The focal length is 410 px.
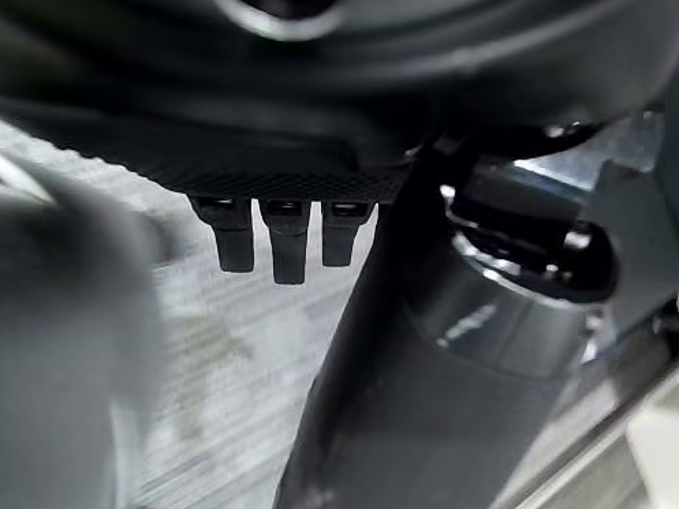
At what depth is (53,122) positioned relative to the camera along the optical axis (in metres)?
0.061

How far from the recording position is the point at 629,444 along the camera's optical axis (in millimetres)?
867

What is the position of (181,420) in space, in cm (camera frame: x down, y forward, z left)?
(23.8, 58.1, 22.5)

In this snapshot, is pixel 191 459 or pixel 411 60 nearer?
pixel 411 60

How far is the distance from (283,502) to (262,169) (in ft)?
0.219

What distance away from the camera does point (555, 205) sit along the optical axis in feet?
0.183

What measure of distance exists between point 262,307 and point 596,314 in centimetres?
61.1

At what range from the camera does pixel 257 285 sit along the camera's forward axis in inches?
25.30

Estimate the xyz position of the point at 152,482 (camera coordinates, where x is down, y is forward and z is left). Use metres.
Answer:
(0.315, 0.560, 0.258)

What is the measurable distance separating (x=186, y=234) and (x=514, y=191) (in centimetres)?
60.8

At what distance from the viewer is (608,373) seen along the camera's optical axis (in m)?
0.858

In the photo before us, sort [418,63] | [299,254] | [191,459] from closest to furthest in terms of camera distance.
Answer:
[418,63]
[299,254]
[191,459]

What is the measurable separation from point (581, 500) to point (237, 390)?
0.742m

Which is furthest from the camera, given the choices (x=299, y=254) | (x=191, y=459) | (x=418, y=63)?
(x=191, y=459)

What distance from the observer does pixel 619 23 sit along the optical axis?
0.041 meters

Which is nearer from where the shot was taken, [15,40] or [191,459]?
[15,40]

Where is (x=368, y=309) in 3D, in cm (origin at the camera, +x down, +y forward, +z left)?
(0.8, 6.4, -0.4)

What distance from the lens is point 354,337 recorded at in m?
0.066

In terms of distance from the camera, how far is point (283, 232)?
0.150m

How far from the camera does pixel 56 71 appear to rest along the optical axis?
5.3 centimetres

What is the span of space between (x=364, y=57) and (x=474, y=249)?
0.027m

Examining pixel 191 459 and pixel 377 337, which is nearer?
pixel 377 337
